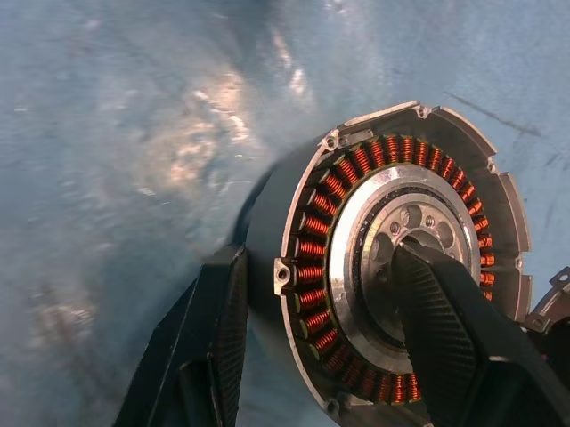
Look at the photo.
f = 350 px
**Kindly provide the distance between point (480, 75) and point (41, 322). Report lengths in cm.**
~19.5 centimeters

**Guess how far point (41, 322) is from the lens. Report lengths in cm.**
~8.9 centimeters

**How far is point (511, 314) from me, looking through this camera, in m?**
~0.116 meters

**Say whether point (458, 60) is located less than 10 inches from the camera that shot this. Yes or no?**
yes

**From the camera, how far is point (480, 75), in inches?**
~6.4 inches

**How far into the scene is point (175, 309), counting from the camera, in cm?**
~7.1 centimeters

